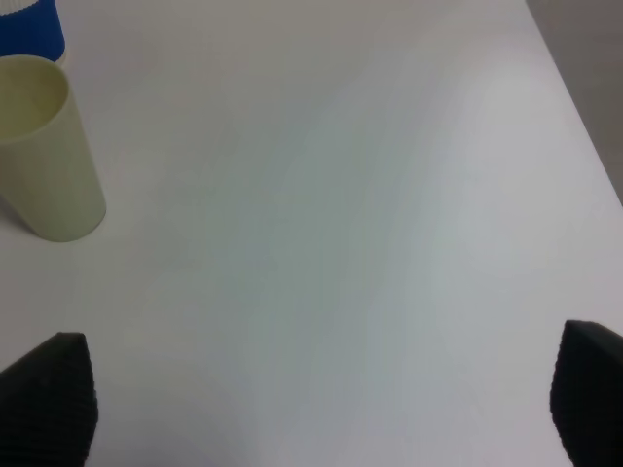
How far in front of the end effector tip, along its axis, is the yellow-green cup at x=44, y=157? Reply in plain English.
8.7 inches ahead.
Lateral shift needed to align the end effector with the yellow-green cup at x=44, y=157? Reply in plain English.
About 5.9 inches left, I think.
